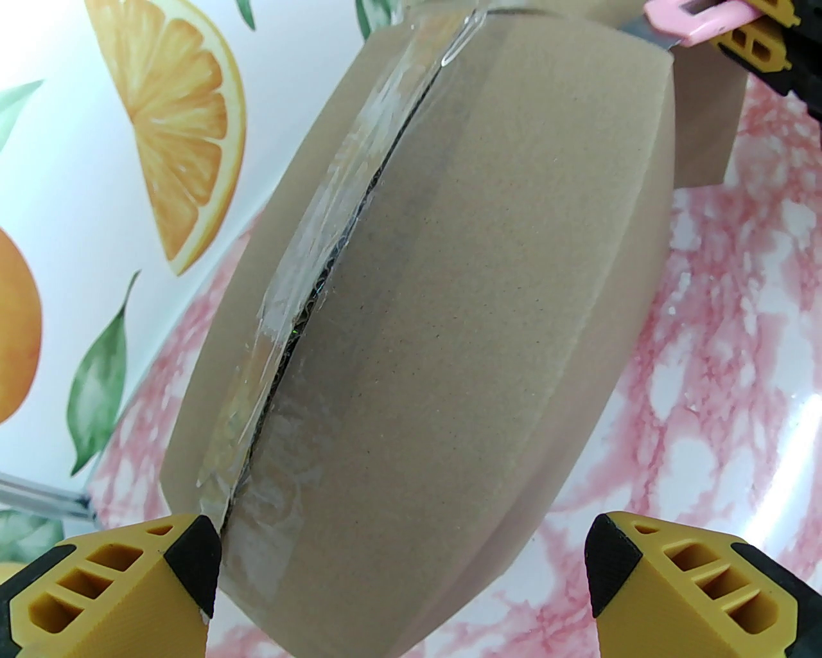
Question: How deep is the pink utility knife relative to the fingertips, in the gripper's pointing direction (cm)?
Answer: 5.7cm.

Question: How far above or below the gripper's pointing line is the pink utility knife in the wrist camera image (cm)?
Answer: Up: 13.3cm.

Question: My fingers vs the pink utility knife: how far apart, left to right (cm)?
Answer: Right: 10.3cm.

